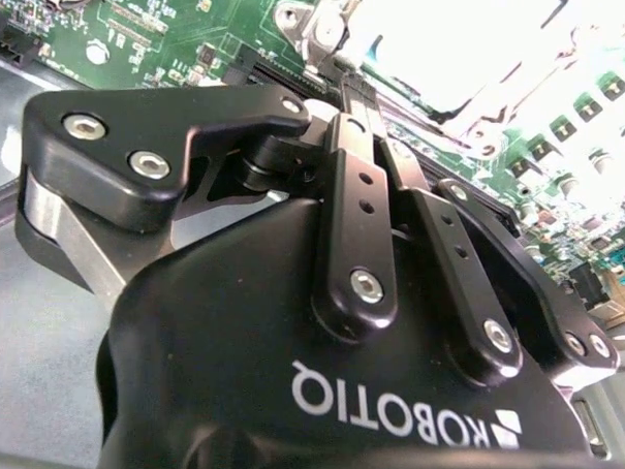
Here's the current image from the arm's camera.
Is the spot at (623, 348) out past 31 cm from the camera?
nope
How far is the spot at (128, 138) from the spot at (600, 344)?
roughly 10.2 cm
Depth estimate for the spot at (128, 138), please.
roughly 7.1 cm
